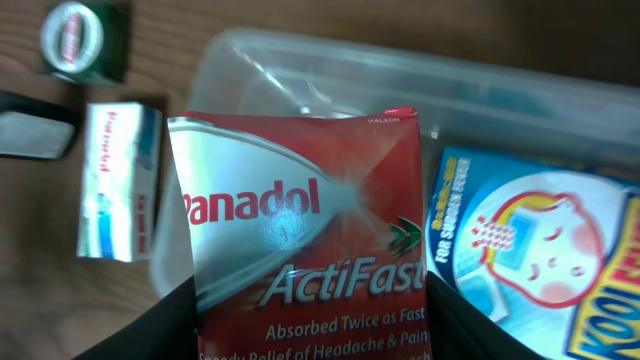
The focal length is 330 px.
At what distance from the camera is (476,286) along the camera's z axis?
181 millimetres

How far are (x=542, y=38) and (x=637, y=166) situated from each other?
9.4 cm

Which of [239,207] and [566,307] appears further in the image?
[566,307]

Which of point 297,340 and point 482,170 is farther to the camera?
point 482,170

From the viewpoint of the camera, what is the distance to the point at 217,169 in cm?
7.5

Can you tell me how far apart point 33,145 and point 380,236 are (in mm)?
304

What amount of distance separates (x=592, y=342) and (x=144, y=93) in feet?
1.13

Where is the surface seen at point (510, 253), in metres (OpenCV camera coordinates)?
(0.107, 0.041, 0.178)

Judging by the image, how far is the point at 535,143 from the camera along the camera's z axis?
19.1cm

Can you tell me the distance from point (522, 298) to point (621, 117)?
10.1 centimetres

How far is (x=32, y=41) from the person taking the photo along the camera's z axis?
0.30 meters

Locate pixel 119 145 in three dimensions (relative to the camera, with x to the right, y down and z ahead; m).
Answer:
(-0.147, -0.025, 0.240)

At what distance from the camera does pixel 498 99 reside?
0.16 metres

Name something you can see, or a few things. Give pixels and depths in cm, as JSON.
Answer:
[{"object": "red Panadol ActiFast box", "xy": [299, 249], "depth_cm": 7.6}]

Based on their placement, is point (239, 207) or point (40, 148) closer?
point (239, 207)

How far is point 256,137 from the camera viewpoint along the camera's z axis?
3.04 inches

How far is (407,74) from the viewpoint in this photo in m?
0.15

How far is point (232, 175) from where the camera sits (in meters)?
0.07
